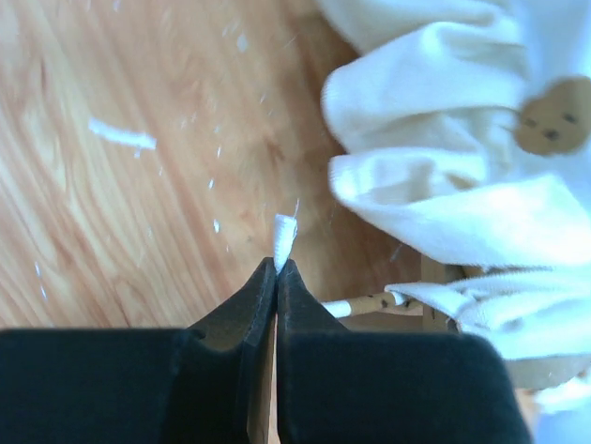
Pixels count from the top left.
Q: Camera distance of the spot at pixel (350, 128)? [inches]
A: 8.1 in, roughly.
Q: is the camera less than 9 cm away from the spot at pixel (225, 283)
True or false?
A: False.
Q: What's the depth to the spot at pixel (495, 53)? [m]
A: It's 0.173 m away.
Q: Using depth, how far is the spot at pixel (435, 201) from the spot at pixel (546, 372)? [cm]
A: Around 8.9 cm, point to point.
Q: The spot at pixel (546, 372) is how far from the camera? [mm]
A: Roughly 159 mm.
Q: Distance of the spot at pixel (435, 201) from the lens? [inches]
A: 6.3 in, roughly.
